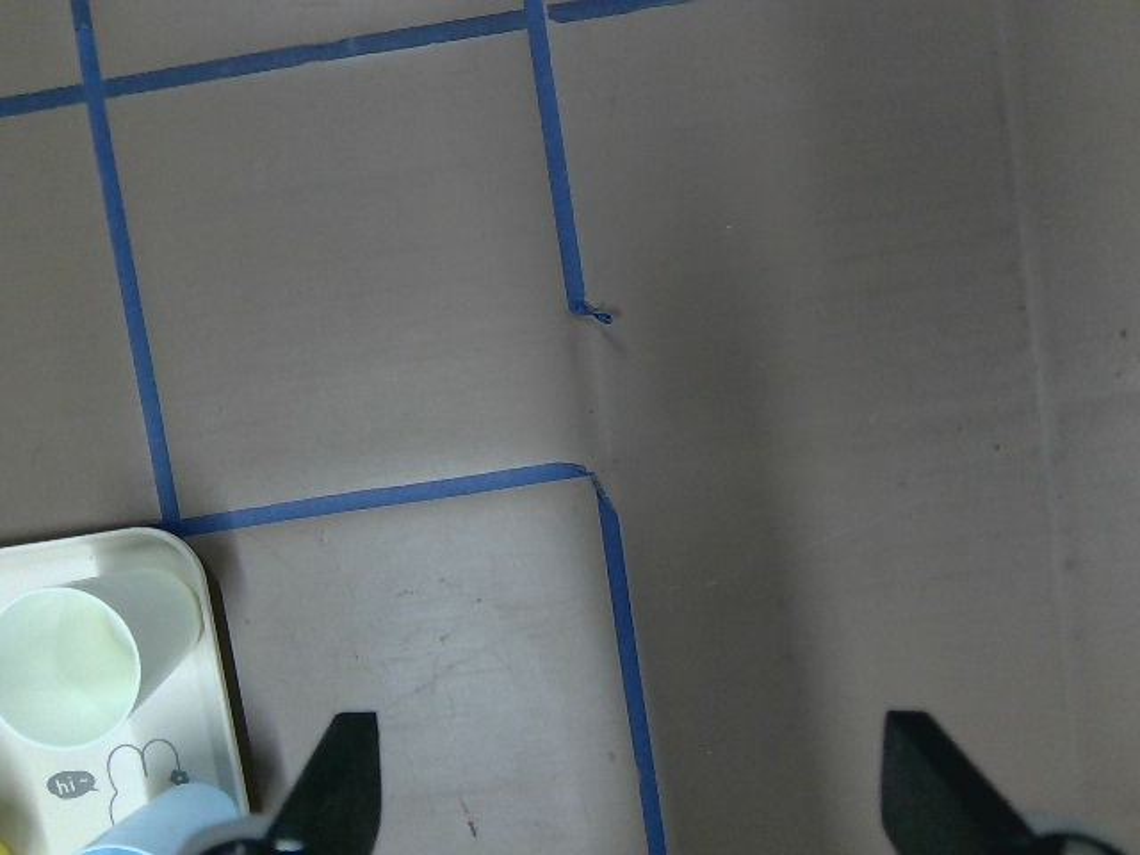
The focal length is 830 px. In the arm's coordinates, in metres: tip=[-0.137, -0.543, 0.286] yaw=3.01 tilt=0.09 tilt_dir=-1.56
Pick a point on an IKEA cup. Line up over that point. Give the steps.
IKEA cup: pixel (89, 645)
Where the gripper would land: (609, 522)
Offset right in the picture ≈ -0.295 m
Offset up in the picture ≈ -0.066 m
Picture right, in the arm's axes = (cos(yaw), sin(yaw)) = (cos(3.01), sin(3.01)) = (-0.991, 0.131)
Picture up, in the arm's axes = (-sin(yaw), cos(yaw)) = (-0.131, -0.991)
Move = offset right * picture right + offset up * picture up = -0.295 * (-0.991, 0.131) + (-0.066) * (-0.131, -0.991) = (0.301, 0.027) m
New position = tip + move = (-0.137, -0.543) + (0.301, 0.027) = (0.164, -0.516) m
Length of the move = sqrt(0.301^2 + 0.027^2) = 0.302 m
Lined up to begin with (within 0.02 m)? 0.302 >= 0.02, so no
